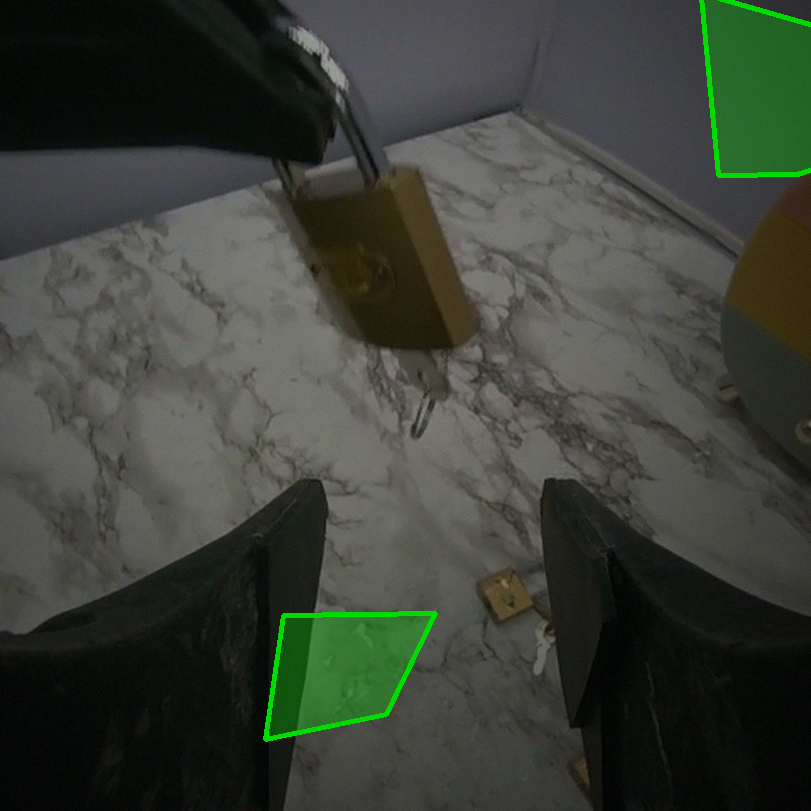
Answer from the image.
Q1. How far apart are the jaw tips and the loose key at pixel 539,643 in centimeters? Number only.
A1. 30.0

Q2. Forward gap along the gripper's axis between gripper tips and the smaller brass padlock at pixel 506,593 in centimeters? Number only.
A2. 9.8

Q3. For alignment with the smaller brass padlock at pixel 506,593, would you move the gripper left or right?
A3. right

